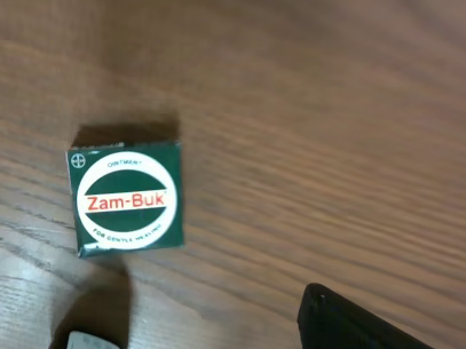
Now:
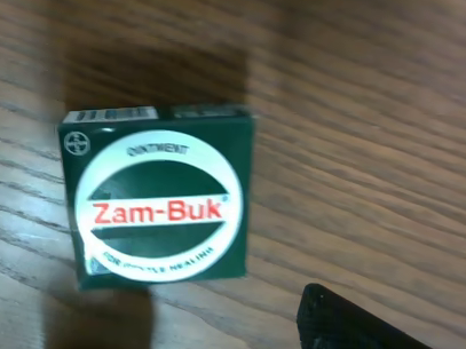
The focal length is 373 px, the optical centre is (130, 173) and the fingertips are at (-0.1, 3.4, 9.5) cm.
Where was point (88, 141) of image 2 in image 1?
[85, 159]
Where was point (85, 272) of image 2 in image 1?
[82, 244]
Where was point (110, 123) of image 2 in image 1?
[97, 148]
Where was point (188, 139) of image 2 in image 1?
[141, 156]
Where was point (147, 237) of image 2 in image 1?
[120, 218]
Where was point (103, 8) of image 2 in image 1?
[93, 89]
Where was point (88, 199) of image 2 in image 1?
[85, 194]
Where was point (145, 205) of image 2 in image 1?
[118, 197]
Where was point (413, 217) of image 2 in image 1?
[297, 212]
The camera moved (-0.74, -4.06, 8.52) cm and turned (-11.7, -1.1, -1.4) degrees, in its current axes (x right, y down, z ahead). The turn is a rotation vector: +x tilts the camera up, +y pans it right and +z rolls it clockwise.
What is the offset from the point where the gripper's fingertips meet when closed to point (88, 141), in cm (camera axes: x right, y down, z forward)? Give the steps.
Same point in image 1: (85, 159)
Lens distortion: small
Without the rotation = (85, 159) rotated by (11.7, 1.1, 1.4) degrees = (92, 80)
Disparity in y = 80 − 141 = -61 px
Pixels from centre = 80 − 173 = -93 px
Depth = (focal length × move down − pixels from centre × move ahead) ÷ disparity = (373 × (-4.06) − (-93) × 8.52) ÷ (-61) = (-1514.38 − (-792.36)) ÷ (-61) = -722.02 ÷ (-61) = 11.8 cm
Right of the camera = (x − centre x) × depth ÷ focal length = (88 − 130) × 11.8 ÷ 373 = -1.3 cm
Down from the camera = (y − centre y) × depth ÷ focal length = (141 − 173) × 11.8 ÷ 373 = -1.0 cm
Offset = (right, down, depth) − fingertips = (-1.3, -1.0, 11.8) − (-0.1, 3.4, 9.5) = (-1.2, -4.4, 2.3) cm
Would closing now pinch that exact spot? no
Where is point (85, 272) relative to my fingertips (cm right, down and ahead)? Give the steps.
Same point in image 1: (82, 244)
Lens distortion: small
Without the rotation = (82, 244) rotated by (11.7, 1.1, 1.4) degrees = (89, 166)
Disparity in y = 166 − 272 = -106 px
Pixels from centre = 166 − 173 = -7 px
Depth = (focal length × move down − pixels from centre × move ahead) ÷ disparity = (373 × (-4.06) − (-7) × 8.52) ÷ (-106) = (-1514.38 − (-59.64)) ÷ (-106) = -1454.74 ÷ (-106) = 13.7 cm
Right of the camera = (x − centre x) × depth ÷ focal length = (85 − 130) × 13.7 ÷ 373 = -1.7 cm
Down from the camera = (y − centre y) × depth ÷ focal length = (272 − 173) × 13.7 ÷ 373 = 3.6 cm
Offset = (right, down, depth) − fingertips = (-1.7, 3.6, 13.7) − (-0.1, 3.4, 9.5) = (-1.6, 0.2, 4.2) cm
Would closing now pinch that exact spot? no
